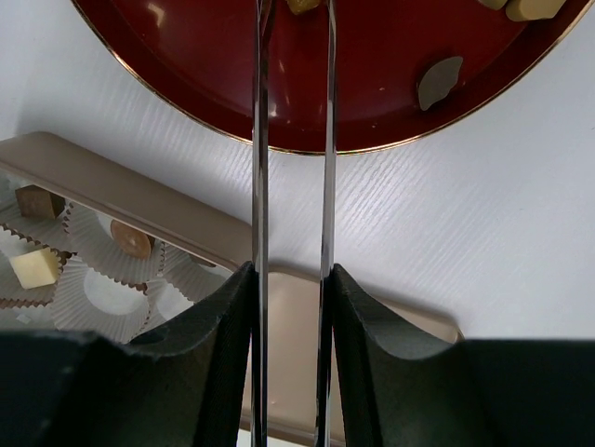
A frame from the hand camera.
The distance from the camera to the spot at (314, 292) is 29.0 centimetres.
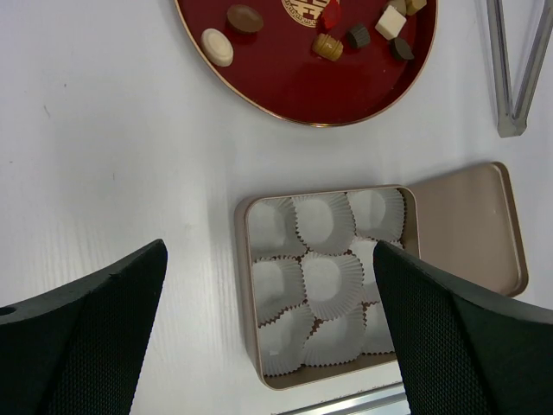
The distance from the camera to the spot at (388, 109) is 40.2 centimetres.
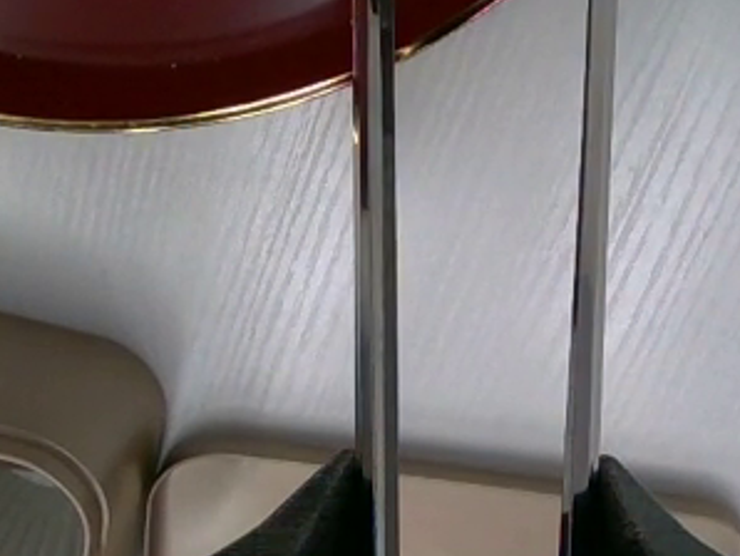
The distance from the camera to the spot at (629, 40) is 23.7 centimetres.
